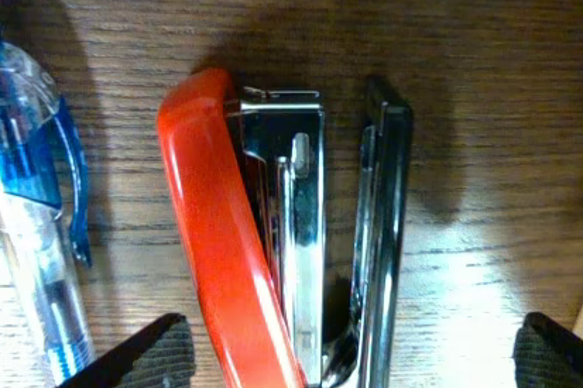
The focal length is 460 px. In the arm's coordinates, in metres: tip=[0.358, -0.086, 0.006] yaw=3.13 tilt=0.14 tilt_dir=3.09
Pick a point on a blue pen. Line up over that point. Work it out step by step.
Blue pen: pixel (11, 110)
Spot straight below the gripper: (355, 331)
Gap right in the picture ≈ -0.056 m
Gap up in the picture ≈ 0.048 m
Picture right, in the arm's axes = (cos(yaw), sin(yaw)) = (cos(3.13), sin(3.13)) = (-1.000, 0.012)
Picture up, in the arm's axes = (-sin(yaw), cos(yaw)) = (-0.012, -1.000)
Move = gap right × picture right + gap up × picture up = -0.056 × (-1.000, 0.012) + 0.048 × (-0.012, -1.000) = (0.055, -0.049) m
Target = tip + move = (0.358, -0.086) + (0.055, -0.049) = (0.413, -0.135) m
Length of the move = √(0.055² + (-0.049)²) = 0.074 m
Lined up before moving (within 0.02 m)? 0.074 ≥ 0.02, so no
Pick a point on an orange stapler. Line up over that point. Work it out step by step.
Orange stapler: pixel (240, 136)
Spot straight below the gripper: (355, 331)
Gap right in the picture ≈ -0.019 m
Gap up in the picture ≈ 0.045 m
Picture right, in the arm's axes = (cos(yaw), sin(yaw)) = (cos(3.13), sin(3.13)) = (-1.000, 0.012)
Picture up, in the arm's axes = (-sin(yaw), cos(yaw)) = (-0.012, -1.000)
Move = gap right × picture right + gap up × picture up = -0.019 × (-1.000, 0.012) + 0.045 × (-0.012, -1.000) = (0.018, -0.045) m
Target = tip + move = (0.358, -0.086) + (0.018, -0.045) = (0.376, -0.131) m
Length of the move = √(0.018² + (-0.045)²) = 0.048 m
Lined up before moving (within 0.02 m)? 0.048 ≥ 0.02, so no
